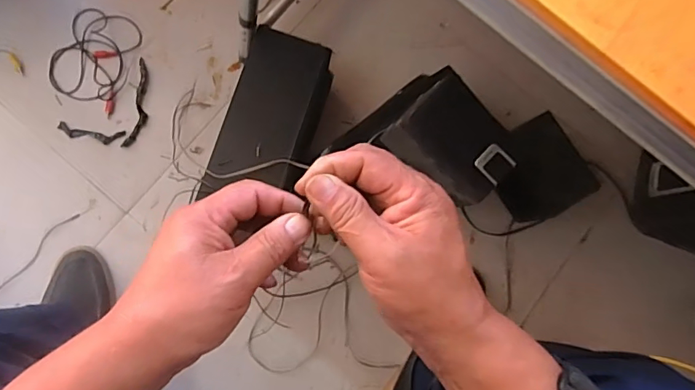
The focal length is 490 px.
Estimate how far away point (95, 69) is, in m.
0.803
